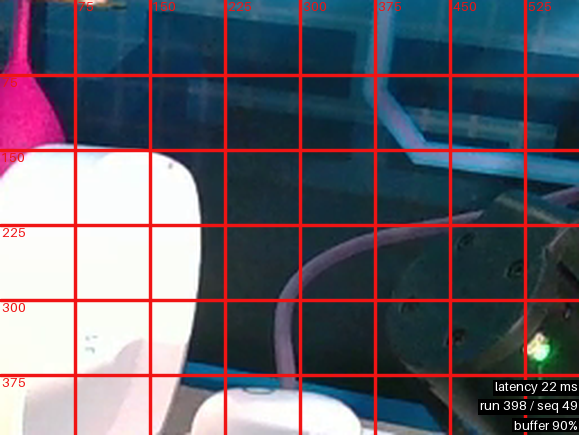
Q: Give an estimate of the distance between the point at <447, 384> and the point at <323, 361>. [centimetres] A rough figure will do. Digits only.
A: 51
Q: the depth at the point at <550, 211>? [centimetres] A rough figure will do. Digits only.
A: 27
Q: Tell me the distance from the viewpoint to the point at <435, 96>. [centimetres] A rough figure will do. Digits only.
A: 70
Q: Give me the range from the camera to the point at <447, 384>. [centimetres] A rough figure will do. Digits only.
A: 25
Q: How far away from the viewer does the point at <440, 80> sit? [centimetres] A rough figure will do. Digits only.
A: 70
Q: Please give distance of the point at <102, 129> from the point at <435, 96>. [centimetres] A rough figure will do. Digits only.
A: 28
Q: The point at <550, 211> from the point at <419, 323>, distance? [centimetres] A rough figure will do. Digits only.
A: 5
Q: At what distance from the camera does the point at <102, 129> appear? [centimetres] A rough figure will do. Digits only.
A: 76
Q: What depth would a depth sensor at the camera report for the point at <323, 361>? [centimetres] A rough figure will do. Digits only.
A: 76
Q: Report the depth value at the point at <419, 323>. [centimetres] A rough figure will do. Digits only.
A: 27
